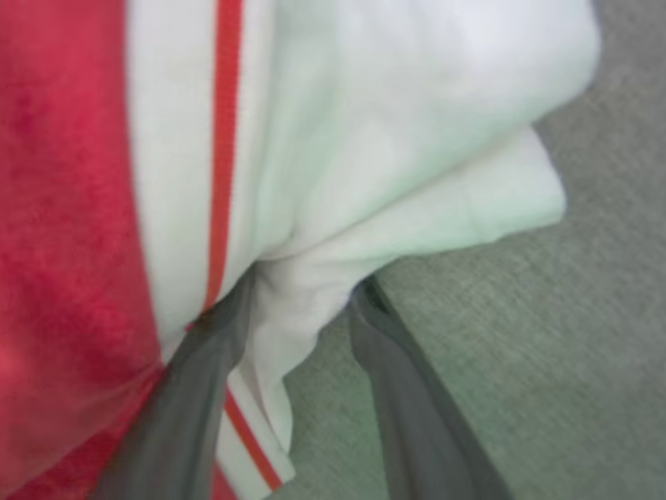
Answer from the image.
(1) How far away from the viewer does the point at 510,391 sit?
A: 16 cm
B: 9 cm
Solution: B
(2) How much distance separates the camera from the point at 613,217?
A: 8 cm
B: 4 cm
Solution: A
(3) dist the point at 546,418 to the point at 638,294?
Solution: 4 cm
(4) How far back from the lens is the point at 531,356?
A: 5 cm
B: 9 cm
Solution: B
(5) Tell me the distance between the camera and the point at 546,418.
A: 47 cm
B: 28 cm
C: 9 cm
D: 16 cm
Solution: C
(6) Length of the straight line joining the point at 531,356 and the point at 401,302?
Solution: 4 cm
